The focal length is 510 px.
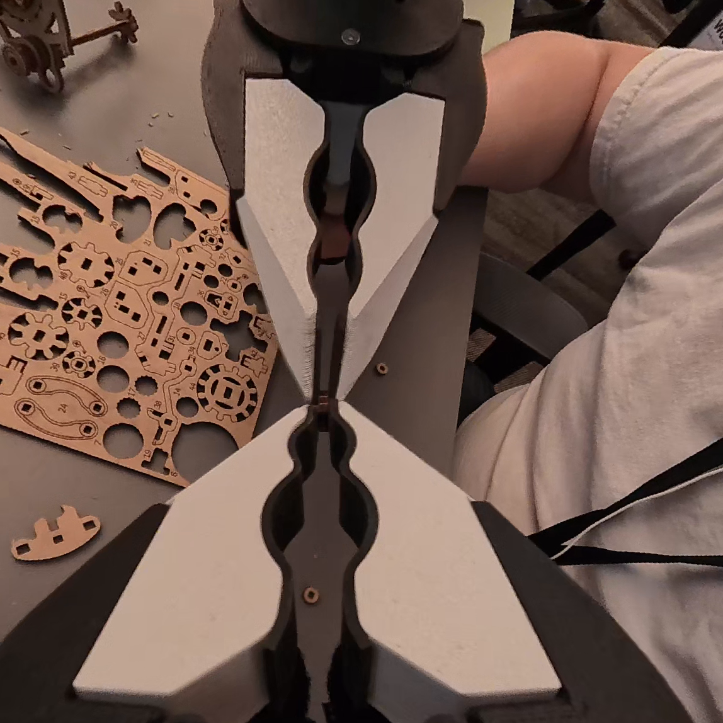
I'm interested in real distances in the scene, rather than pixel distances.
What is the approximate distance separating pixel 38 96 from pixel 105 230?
0.256 feet

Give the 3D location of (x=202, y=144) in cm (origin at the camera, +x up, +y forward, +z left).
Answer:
(11.6, 30.8, 9.1)

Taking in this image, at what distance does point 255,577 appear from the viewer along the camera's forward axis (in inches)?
2.92

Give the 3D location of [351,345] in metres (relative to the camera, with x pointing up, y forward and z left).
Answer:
(0.003, 0.152, 0.003)

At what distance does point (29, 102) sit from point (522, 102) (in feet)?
0.974

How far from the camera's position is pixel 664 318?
0.337 metres

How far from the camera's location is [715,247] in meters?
0.330

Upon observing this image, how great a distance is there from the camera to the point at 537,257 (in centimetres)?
181.1

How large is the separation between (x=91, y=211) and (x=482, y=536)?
246 millimetres

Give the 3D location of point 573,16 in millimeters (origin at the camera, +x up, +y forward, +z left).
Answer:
(1191, 2153, -747)

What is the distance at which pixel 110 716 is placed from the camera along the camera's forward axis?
2.08 inches

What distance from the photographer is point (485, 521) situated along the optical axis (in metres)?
0.089

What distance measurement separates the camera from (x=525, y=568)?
0.078 metres

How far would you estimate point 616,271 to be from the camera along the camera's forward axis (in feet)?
6.750

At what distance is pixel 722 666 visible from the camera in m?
0.230

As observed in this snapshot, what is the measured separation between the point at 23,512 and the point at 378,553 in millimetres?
168
